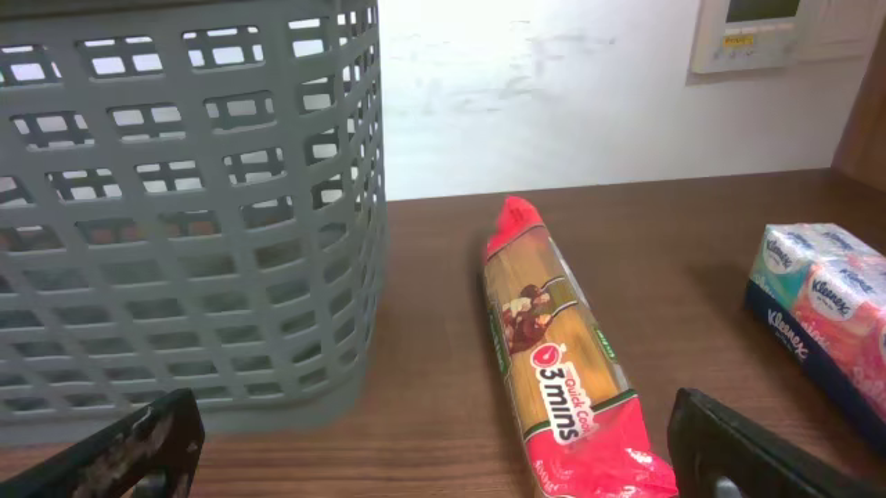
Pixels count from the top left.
If a wiper moved leftward across the whole photo, which would it pass later, the red-ended spaghetti pack located at (562, 367) or the tissue pack located at (824, 299)?
Answer:
the red-ended spaghetti pack
If the red-ended spaghetti pack located at (562, 367) slid into the tissue pack located at (824, 299), which way would the tissue pack located at (824, 299) get knocked from the camera's view, left or right?
Answer:
right
